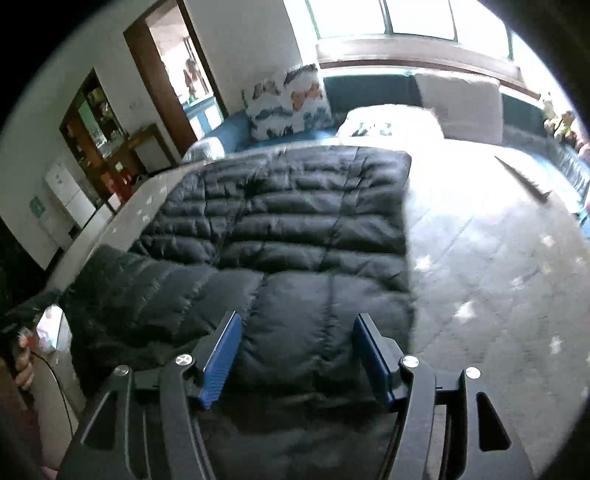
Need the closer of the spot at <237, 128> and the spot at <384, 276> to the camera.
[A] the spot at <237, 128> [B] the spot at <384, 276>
[B] the spot at <384, 276>
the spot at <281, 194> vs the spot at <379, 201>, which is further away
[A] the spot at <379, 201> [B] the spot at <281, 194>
[B] the spot at <281, 194>
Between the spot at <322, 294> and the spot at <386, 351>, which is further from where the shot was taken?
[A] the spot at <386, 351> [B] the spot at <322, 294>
[B] the spot at <322, 294>
